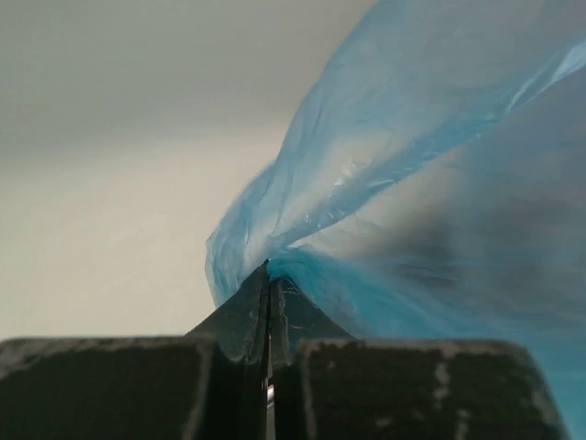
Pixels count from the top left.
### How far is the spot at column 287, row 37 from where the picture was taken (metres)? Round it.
The camera is 0.28 metres from the spot at column 287, row 37.

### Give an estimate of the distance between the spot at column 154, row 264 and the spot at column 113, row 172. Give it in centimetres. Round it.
It comes to 6 centimetres.

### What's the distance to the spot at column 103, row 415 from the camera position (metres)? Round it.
That's 0.03 metres.

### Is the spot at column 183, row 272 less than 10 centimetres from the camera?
No

